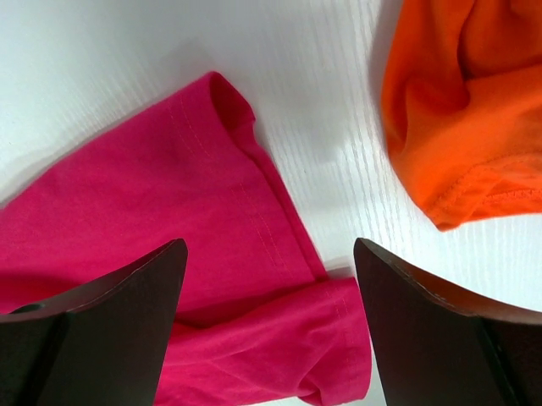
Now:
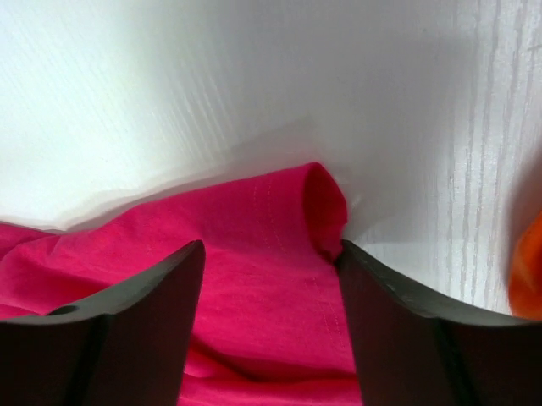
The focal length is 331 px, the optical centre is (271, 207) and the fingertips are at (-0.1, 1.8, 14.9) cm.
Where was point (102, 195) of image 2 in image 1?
[15, 164]
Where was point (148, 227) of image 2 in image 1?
[72, 178]
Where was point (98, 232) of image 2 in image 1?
[18, 200]
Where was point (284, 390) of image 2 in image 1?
[235, 324]
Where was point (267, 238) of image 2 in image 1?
[188, 147]
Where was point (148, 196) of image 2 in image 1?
[67, 151]
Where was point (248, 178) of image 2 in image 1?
[159, 101]
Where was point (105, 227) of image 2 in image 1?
[25, 193]
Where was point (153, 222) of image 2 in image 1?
[77, 171]
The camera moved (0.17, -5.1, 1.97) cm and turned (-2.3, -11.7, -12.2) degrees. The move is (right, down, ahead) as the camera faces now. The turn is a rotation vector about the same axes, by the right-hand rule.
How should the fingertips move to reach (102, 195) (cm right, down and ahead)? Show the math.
In image 1: (15, 164)
Lens distortion: small
With the camera's turn undone = (15, 164) rotated by (2.3, 11.7, 12.2) degrees = (121, 116)
Shift in y = 116 − 195 = -79 px
Pixels from centre = 116 − 207 = -91 px
Depth = (focal length × move down − pixels from centre × move ahead) ÷ shift = (331 × (-5.1) − (-91) × 1.97) ÷ (-79) = (-1688.1 − (-179.27)) ÷ (-79) = -1508.83 ÷ (-79) = 19.1 cm
Right of the camera = (x − centre x) × depth ÷ focal length = (102 − 271) × 19.1 ÷ 331 = -9.8 cm
Down from the camera = (y − centre y) × depth ÷ focal length = (195 − 207) × 19.1 ÷ 331 = -0.7 cm
From the fingertips = (right, down, depth) − fingertips = (-9.8, -0.7, 19.1) − (-0.1, 1.8, 14.9) = (-9.7, -2.5, 4.2) cm
If I closed now, would that point be between the fingertips? no
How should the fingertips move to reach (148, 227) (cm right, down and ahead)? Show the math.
In image 1: (72, 178)
Lens distortion: small
With the camera's turn undone = (72, 178) rotated by (2.3, 11.7, 12.2) degrees = (164, 137)
Shift in y = 137 − 227 = -90 px
Pixels from centre = 137 − 207 = -70 px
Depth = (focal length × move down − pixels from centre × move ahead) ÷ shift = (331 × (-5.1) − (-70) × 1.97) ÷ (-90) = (-1688.1 − (-137.9)) ÷ (-90) = -1550.2 ÷ (-90) = 17.2 cm
Right of the camera = (x − centre x) × depth ÷ focal length = (148 − 271) × 17.2 ÷ 331 = -6.4 cm
Down from the camera = (y − centre y) × depth ÷ focal length = (227 − 207) × 17.2 ÷ 331 = 1.0 cm
From the fingertips = (right, down, depth) − fingertips = (-6.4, 1.0, 17.2) − (-0.1, 1.8, 14.9) = (-6.3, -0.8, 2.3) cm
If I closed now, would that point be between the fingertips? no
